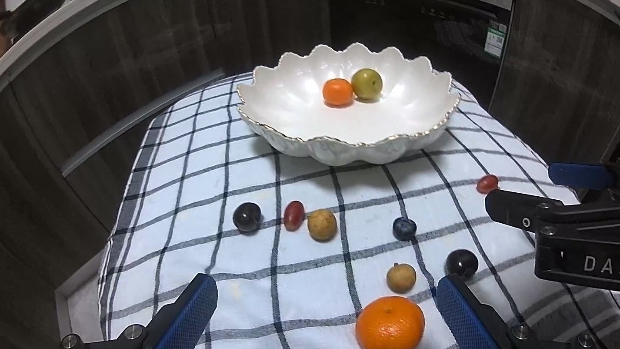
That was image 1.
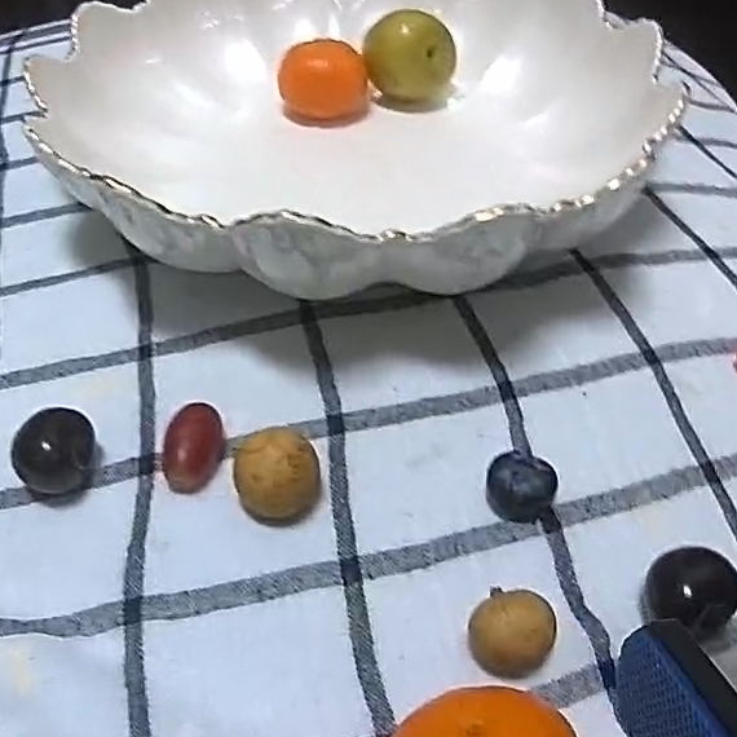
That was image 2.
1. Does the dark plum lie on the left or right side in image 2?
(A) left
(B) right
B
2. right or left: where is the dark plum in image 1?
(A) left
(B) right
B
